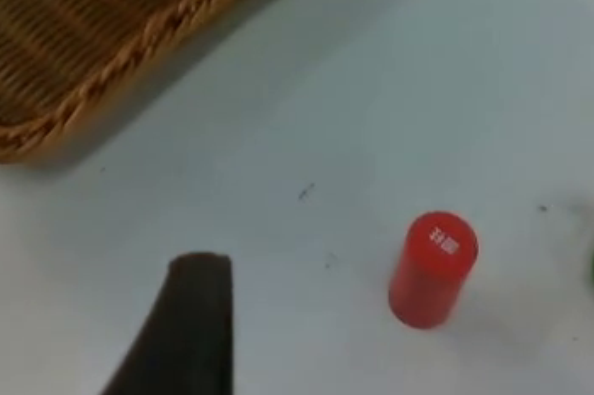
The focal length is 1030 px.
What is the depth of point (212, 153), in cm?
50.9
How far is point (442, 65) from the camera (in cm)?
54.4
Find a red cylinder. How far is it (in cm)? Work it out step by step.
Location: (438, 255)
Endpoints: (400, 255), (461, 284)
Size in the image = √((461 − 400)² + (284 − 255)²) = 68 px
Actual size ≈ 2.6 cm
Distance from the camera = focal length × actual size ÷ size in the image = 1030 × 2.6 ÷ 68 = 39.4 cm
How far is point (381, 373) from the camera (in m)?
0.444
